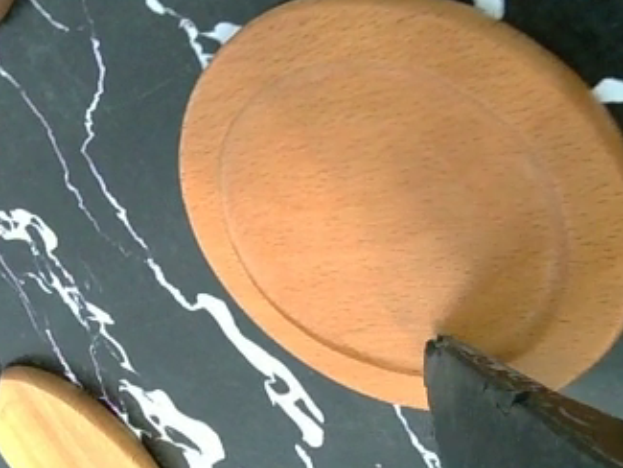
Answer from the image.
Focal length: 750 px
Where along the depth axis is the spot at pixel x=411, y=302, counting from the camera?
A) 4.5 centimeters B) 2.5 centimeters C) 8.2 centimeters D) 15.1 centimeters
D
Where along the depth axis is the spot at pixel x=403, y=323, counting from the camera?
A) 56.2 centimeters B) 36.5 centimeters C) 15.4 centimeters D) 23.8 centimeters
C
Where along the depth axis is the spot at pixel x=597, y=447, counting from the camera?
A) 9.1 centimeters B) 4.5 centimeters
A
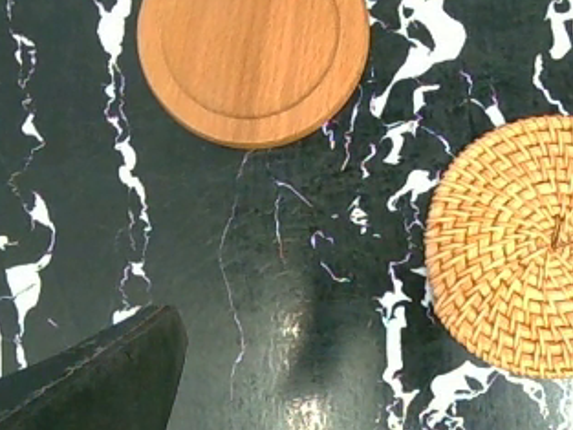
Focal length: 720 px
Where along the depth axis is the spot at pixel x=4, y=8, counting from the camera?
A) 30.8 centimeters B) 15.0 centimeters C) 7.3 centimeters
A
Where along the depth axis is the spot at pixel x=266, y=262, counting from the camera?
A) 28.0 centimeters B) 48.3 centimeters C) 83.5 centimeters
A
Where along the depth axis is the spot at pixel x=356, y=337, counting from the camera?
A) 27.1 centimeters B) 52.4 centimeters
A
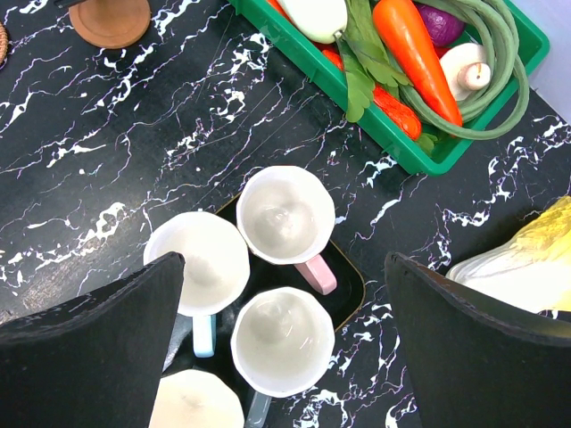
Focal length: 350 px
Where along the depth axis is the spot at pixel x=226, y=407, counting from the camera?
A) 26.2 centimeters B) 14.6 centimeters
A
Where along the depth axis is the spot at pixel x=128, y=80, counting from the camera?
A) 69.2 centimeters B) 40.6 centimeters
B
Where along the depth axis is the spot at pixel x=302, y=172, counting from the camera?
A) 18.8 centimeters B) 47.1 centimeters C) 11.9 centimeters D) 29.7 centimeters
D
